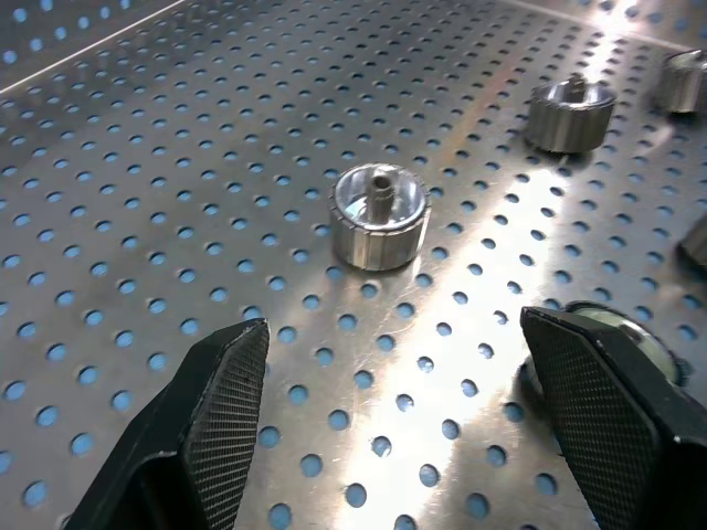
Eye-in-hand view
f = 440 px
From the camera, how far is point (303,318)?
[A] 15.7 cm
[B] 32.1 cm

A

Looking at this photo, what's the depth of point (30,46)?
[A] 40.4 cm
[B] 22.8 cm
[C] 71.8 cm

B

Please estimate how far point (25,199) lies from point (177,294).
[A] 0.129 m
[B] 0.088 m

B

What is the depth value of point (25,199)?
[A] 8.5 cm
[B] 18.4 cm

B

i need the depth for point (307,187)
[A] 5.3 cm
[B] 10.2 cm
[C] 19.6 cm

C

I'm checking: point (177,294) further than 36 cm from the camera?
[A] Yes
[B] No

B

